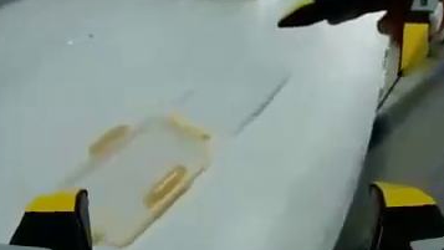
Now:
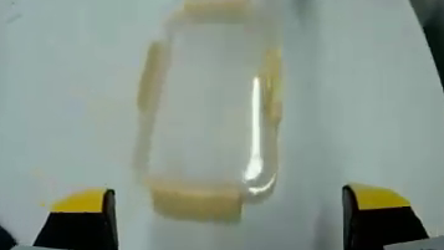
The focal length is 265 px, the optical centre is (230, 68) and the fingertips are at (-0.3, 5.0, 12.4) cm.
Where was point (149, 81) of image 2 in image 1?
[107, 142]
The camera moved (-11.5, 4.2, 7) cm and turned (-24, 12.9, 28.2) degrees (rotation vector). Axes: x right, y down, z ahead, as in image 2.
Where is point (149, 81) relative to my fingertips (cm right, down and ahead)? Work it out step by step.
In image 1: (107, 142)
Lens distortion: too large to triangulate
Depth ≈ 23.4 cm
Right of the camera ≈ -7.4 cm
Down from the camera ≈ 1.2 cm
From the fingertips = (right, down, depth) − fingertips = (-7.4, 1.2, 23.4) − (-0.3, 5.0, 12.4) = (-7.1, -3.8, 11.0) cm
Between the fingers? no
